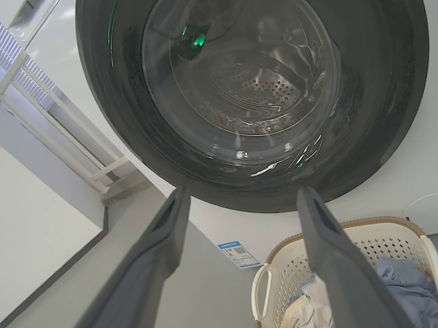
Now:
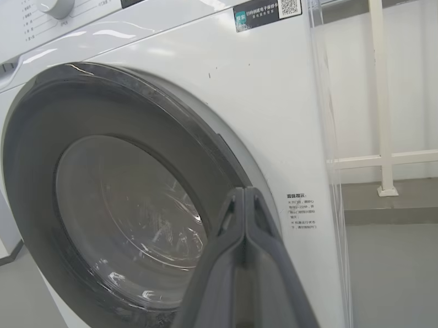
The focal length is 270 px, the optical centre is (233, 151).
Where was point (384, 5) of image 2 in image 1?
out of view
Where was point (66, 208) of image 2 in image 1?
[163, 105]
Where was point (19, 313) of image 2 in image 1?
hidden
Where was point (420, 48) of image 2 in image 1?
out of view
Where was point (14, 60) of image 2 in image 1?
out of view
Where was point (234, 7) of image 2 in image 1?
out of view
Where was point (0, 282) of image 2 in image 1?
[107, 250]
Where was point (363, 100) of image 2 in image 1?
out of view
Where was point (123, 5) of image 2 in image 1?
out of view
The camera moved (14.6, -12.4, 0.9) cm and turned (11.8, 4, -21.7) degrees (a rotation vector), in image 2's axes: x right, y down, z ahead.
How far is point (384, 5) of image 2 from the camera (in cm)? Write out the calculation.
Same point in image 1: out of view, so can't triangulate
Depth ~ 89.7 cm
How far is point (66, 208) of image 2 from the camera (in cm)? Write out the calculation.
Same point in image 1: (163, 105)
Lens distortion: small
Corrected for the turn = (163, 105) rotated by (-11.8, -4, 21.7) degrees = (156, 133)
Disparity in x = 156 - 66 = 90 px
Pixels from centre = 156 - 233 = -77 px
Depth = (focal length * move right - pixels from centre * move ahead) / disparity = (270 * 14.6 - (-77) * 0.9) / 90 = (3942 - (-69.3)) / 90 = 4011.3 / 90 = 44.6 cm
